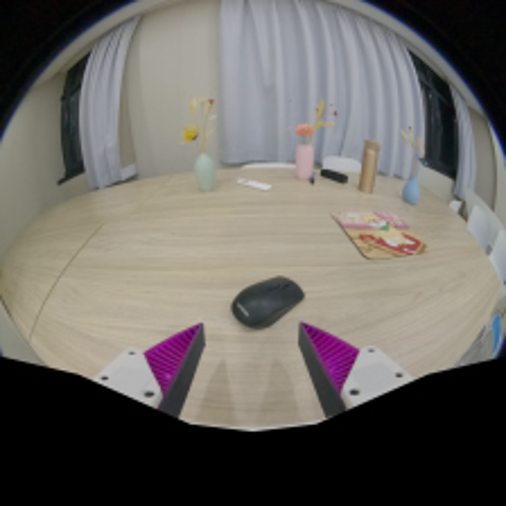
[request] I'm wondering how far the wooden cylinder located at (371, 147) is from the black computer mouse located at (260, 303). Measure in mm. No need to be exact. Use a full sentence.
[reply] Measured point to point, the black computer mouse located at (260, 303) and the wooden cylinder located at (371, 147) are 693 mm apart.
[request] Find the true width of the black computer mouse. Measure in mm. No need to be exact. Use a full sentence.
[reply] The breadth of the black computer mouse is about 55 mm.
